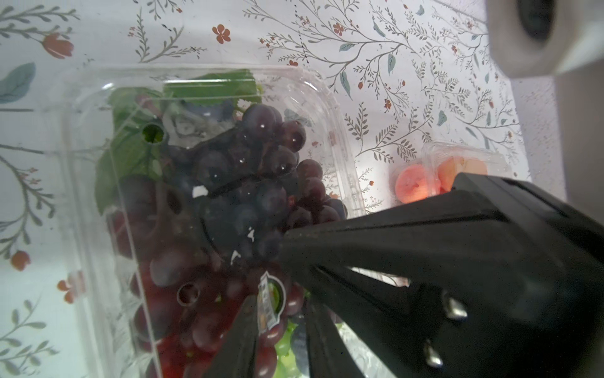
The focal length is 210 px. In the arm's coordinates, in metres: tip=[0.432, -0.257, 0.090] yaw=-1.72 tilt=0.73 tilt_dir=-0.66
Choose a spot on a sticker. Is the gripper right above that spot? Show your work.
Sticker: pixel (269, 304)
Where the gripper would land: (285, 304)
Error right in the picture ≈ -0.009 m
Error up in the picture ≈ 0.002 m
Picture right, in the arm's axes = (cos(yaw), sin(yaw)) = (cos(-1.72), sin(-1.72)) = (-0.149, -0.989)
Picture up, in the arm's axes = (-sin(yaw), cos(yaw)) = (0.989, -0.149)
Move = error right × picture right + error up × picture up = -0.009 × (-0.149, -0.989) + 0.002 × (0.989, -0.149) = (0.003, 0.009) m
Goal = tip + move = (0.432, -0.257) + (0.003, 0.009) = (0.435, -0.248) m
Length of the move = √(0.003² + 0.009²) = 0.009 m
Lined up (within 0.02 m)? 0.009 < 0.02, so yes
